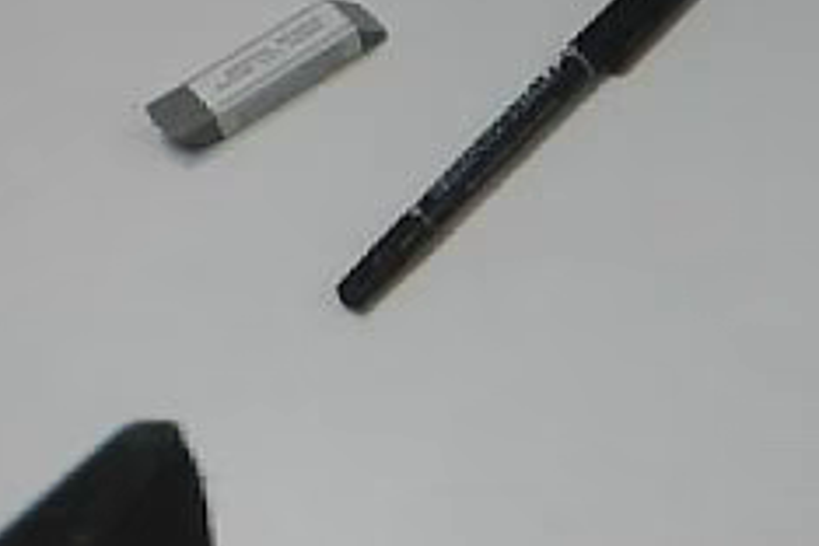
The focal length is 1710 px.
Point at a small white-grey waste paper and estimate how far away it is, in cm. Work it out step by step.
Location: (330, 29)
Edge pixels: (166, 134), (365, 11)
Size in pixels = √((365 - 166)² + (134 - 11)²) = 234 px
Real size ≈ 6.1 cm
Depth = focal length × real size / size in pixels = 1710 × 6.1 / 234 = 44.6 cm
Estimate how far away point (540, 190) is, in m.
0.43
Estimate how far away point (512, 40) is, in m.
0.46
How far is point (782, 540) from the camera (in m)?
0.38
